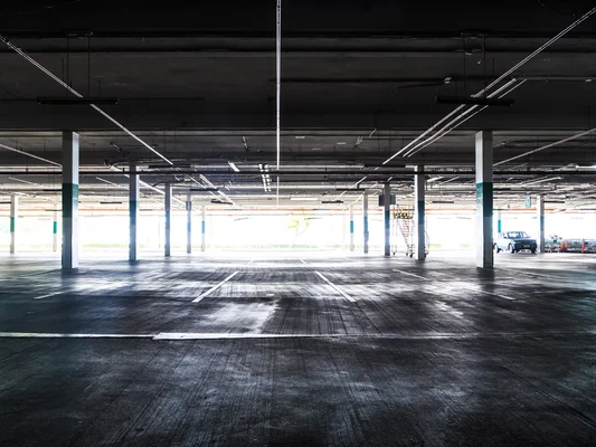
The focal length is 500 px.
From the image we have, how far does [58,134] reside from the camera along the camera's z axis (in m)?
24.0

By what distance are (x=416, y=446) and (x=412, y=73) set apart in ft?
48.6

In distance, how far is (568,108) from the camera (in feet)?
68.7

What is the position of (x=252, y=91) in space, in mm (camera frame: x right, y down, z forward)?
(-1689, -4871, 18303)

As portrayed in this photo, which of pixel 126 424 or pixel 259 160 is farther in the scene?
pixel 259 160

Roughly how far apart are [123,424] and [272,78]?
48.1ft

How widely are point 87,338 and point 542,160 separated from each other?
100 feet

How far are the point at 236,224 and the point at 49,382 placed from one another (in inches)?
2641

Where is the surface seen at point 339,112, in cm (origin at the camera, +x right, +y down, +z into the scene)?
(173, -466, 2096)

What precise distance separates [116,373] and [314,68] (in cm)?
1267

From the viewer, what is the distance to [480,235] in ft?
75.6

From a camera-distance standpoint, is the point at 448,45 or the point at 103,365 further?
the point at 448,45

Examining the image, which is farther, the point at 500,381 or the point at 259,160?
the point at 259,160

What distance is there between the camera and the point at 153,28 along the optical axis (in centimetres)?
1159

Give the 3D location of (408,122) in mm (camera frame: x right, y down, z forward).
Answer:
(4631, -4240, 21045)

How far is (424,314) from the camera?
8.89 metres

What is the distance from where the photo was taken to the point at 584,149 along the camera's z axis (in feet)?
96.5

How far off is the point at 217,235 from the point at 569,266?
5369 cm

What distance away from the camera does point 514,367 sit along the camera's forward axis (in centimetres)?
518

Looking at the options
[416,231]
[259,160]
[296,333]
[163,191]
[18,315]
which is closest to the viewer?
[296,333]

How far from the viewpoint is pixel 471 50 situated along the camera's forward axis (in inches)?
528

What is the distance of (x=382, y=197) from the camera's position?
42.3m

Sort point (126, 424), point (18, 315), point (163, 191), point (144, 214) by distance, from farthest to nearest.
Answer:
point (144, 214) > point (163, 191) > point (18, 315) > point (126, 424)
